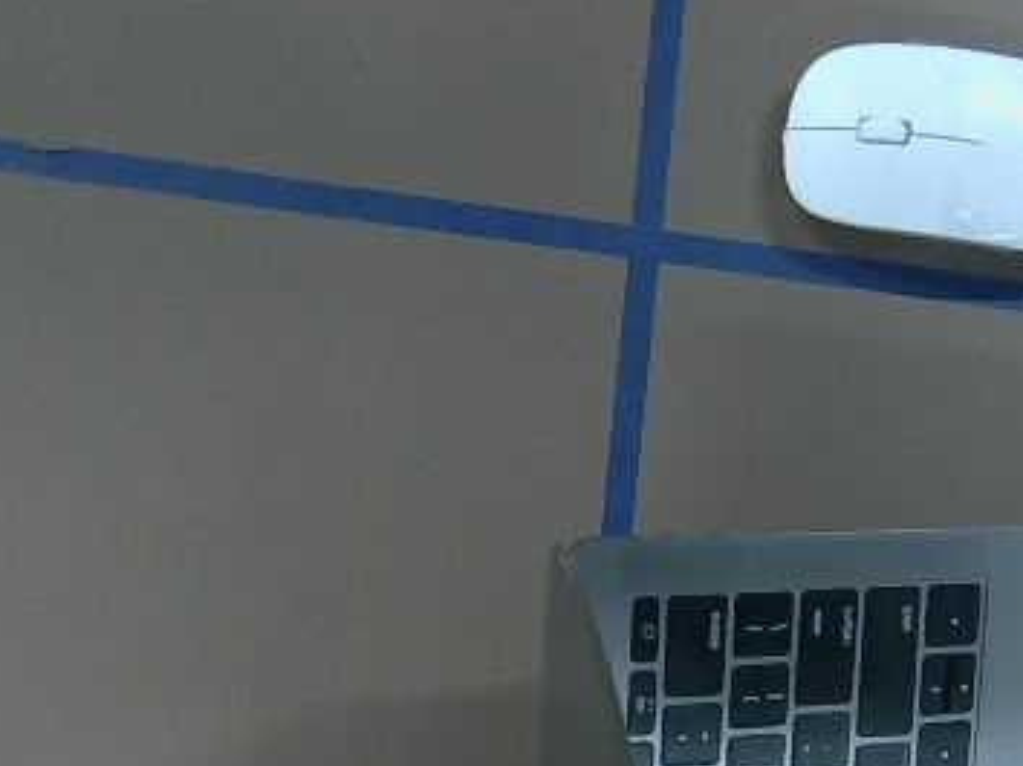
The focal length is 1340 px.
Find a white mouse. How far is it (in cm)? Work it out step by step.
Pixel: (952, 145)
Opposite edges: (946, 237), (973, 54)
Size in pixels = sqrt((973 - 946)**2 + (237 - 54)**2) = 185 px
Actual size ~ 5.6 cm
Distance = focal length * actual size / size in pixels = 1340 * 5.6 / 185 = 40.6 cm
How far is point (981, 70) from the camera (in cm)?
40.7
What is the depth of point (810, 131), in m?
0.41
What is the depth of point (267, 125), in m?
0.40
